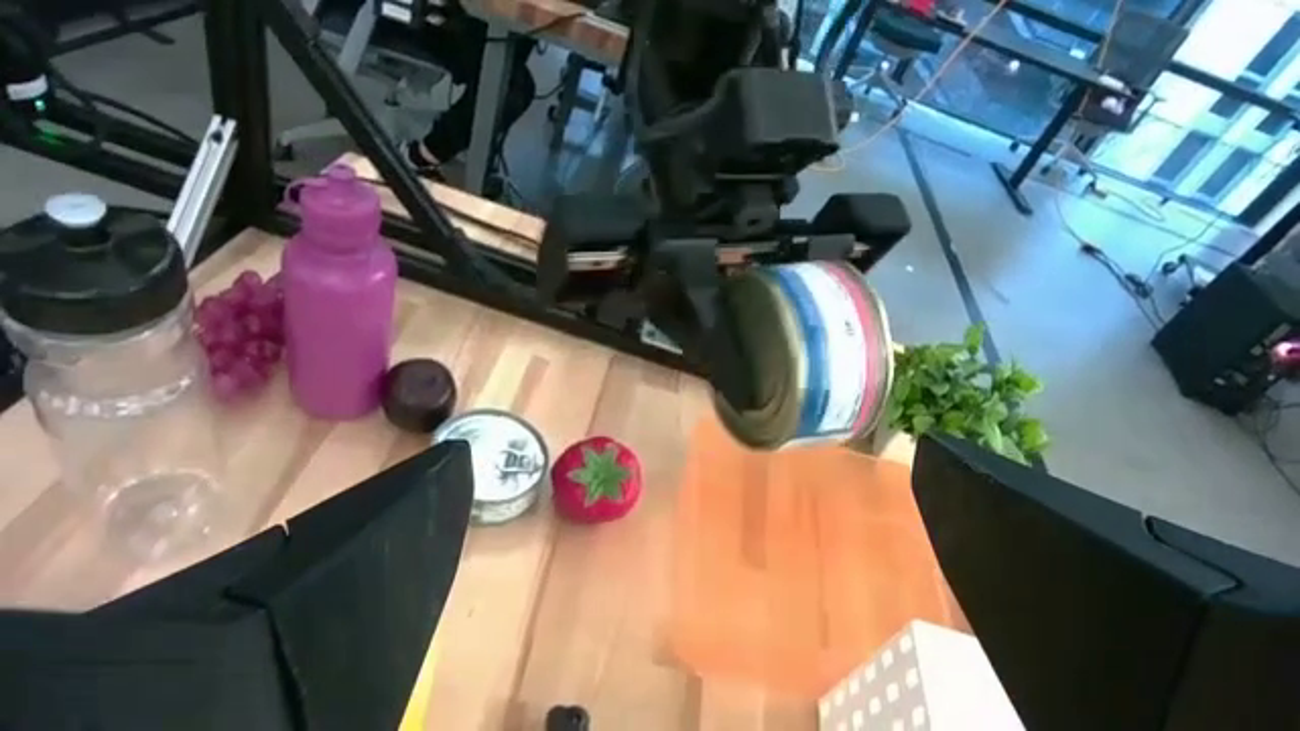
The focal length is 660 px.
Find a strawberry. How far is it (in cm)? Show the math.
Location: (598, 468)
Opposite edges: (553, 480), (640, 480)
Apparent span = 640 - 553 = 87 px
Physical span ≈ 6.3 cm
Depth = focal length × physical span / apparent span = 660 × 6.3 / 87 = 47.8 cm
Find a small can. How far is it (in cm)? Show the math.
Location: (508, 445)
Opposite edges: (473, 410), (524, 512)
Apparent span = √((524 - 473)² + (512 - 410)²) = 114 px
Physical span ≈ 8.7 cm
Depth = focal length × physical span / apparent span = 660 × 8.7 / 114 = 50.4 cm
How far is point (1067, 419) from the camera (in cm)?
248.4
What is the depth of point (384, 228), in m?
0.666
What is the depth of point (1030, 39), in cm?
402.0
